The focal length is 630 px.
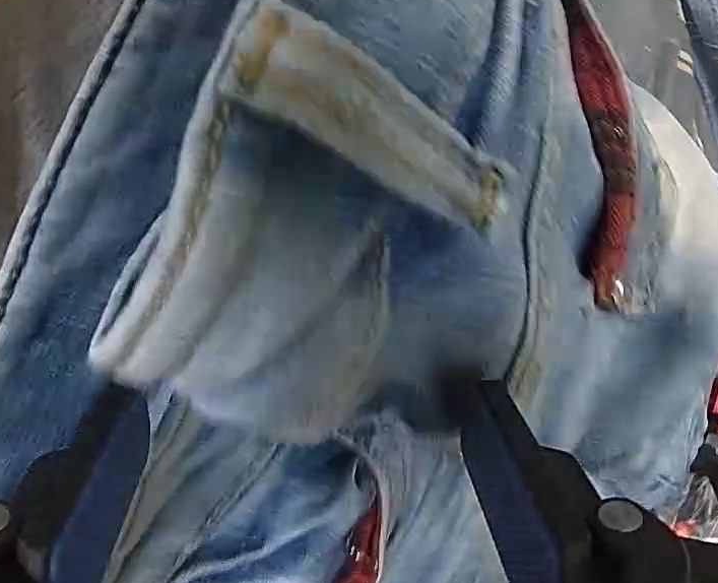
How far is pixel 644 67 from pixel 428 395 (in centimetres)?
26.6

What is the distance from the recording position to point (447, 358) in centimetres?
11.8

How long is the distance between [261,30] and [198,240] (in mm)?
30

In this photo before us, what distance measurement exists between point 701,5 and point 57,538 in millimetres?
523

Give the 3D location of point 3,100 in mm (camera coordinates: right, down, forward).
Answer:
(-62, -33, 93)

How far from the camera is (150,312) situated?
84mm

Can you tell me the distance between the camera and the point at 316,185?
0.299 ft

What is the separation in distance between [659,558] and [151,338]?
7.7 cm

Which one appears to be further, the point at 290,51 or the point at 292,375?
the point at 292,375

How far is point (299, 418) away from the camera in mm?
106

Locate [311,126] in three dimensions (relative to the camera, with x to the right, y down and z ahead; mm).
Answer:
(-7, -23, 84)

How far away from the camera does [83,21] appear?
10.0 centimetres

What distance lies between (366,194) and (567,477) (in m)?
0.06

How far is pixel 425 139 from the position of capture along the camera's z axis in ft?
0.31

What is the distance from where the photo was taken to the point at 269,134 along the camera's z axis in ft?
0.27

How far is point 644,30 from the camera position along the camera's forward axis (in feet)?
0.97

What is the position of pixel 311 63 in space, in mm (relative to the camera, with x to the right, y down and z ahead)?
(-6, -31, 81)

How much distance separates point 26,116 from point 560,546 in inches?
4.37

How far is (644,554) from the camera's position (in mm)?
72
